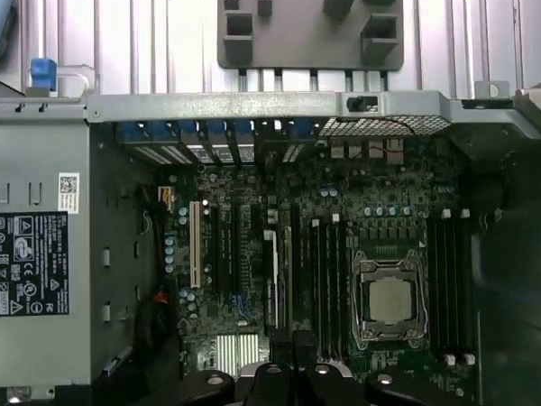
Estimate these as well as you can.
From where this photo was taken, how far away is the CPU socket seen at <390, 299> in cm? 36.4 cm.
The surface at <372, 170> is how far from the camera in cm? About 37.9 cm from the camera.
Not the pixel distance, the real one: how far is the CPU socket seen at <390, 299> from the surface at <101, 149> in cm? It comes to 30.0 cm.
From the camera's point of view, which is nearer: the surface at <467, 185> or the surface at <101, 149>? Looks like the surface at <101, 149>.
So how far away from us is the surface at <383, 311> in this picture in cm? Around 36.4 cm.
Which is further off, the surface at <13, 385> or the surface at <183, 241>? Probably the surface at <183, 241>.
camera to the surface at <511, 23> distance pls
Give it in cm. The surface at <511, 23> sits about 41.4 cm away.
